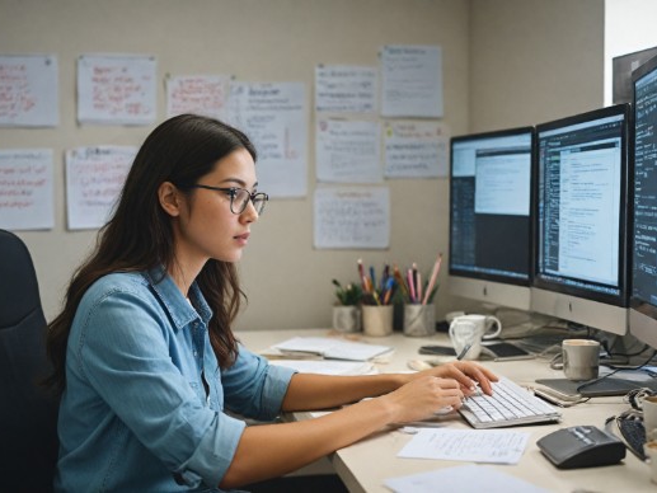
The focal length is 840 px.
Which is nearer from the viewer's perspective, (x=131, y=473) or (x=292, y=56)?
(x=131, y=473)

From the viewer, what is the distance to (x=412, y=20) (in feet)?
9.86

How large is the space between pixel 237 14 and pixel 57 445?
1803 millimetres

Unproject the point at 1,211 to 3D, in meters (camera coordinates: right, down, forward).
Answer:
(-1.12, -0.12, 2.86)

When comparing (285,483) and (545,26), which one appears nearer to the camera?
(545,26)

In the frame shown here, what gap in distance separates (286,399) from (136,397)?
515 millimetres

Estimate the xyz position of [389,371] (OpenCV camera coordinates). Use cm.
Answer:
(15, 30, 204)

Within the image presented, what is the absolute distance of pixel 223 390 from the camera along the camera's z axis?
1707 millimetres

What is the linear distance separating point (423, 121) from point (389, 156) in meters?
0.18

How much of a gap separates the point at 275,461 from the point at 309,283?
5.52 ft

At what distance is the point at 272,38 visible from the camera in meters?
2.93

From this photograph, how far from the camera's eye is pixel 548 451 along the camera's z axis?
4.10 feet

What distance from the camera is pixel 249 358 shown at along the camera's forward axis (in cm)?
178

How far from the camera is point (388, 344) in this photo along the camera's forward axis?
2.45m

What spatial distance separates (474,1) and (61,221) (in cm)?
165

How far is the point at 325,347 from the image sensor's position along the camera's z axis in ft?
7.71

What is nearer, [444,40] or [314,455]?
[314,455]

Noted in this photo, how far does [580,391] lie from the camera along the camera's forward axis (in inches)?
64.5

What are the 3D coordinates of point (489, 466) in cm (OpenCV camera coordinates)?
(23, 32, 122)

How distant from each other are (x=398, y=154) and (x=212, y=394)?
1600mm

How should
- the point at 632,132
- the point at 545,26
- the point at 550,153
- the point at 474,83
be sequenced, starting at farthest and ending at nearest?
1. the point at 474,83
2. the point at 545,26
3. the point at 550,153
4. the point at 632,132

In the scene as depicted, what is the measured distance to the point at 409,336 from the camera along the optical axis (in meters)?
2.61

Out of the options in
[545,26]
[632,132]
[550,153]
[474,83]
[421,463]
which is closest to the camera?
[421,463]
